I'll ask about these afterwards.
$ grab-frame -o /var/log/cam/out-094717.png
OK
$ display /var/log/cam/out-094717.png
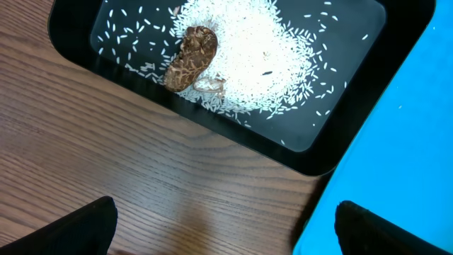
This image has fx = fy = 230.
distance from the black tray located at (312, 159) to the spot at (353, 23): 140 mm.
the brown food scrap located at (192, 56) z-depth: 199 mm.
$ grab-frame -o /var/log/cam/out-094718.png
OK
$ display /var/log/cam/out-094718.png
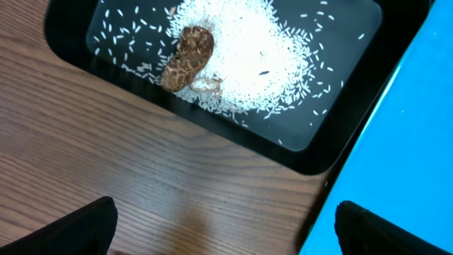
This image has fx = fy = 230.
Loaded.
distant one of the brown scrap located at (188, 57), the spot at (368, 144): The spot at (368, 144).
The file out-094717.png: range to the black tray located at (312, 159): 242 mm.
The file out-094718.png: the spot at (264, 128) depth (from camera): 244 mm.
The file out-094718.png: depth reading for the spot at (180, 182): 256 mm.
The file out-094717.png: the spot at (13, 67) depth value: 222 mm.
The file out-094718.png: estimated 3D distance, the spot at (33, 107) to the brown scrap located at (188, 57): 170 mm.
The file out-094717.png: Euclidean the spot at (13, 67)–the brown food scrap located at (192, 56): 179 mm.
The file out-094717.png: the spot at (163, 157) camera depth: 249 mm.
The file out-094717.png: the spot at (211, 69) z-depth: 223 mm.
